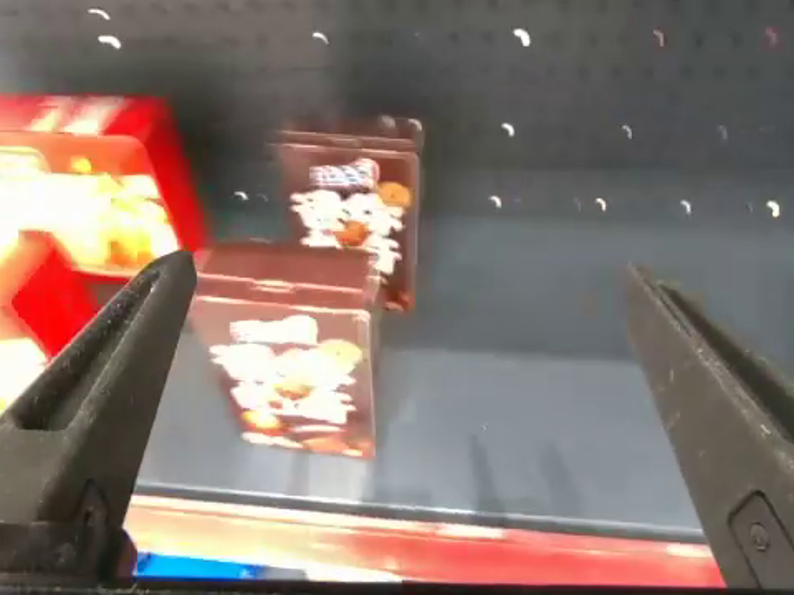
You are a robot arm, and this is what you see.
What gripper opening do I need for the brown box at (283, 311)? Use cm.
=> roughly 8.5 cm
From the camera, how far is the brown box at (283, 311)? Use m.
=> 0.250 m, roughly.
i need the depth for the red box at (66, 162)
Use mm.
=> I'd estimate 368 mm.
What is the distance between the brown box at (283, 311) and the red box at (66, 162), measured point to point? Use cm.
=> About 22.6 cm.
